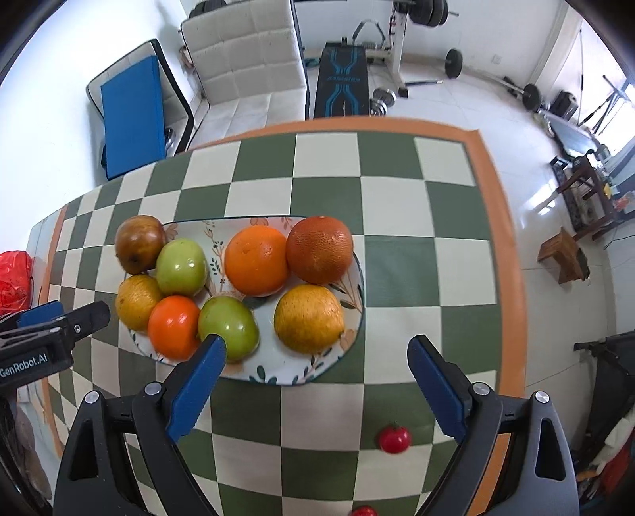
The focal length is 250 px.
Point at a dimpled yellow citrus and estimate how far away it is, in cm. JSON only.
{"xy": [307, 318], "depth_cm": 17.4}
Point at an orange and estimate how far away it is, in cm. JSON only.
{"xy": [254, 262], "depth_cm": 19.5}
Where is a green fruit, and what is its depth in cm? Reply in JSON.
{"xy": [223, 316], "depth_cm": 18.8}
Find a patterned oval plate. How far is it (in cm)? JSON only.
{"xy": [274, 364], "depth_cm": 21.2}
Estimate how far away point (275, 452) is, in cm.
20.2
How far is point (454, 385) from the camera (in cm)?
7.0
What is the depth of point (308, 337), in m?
0.175
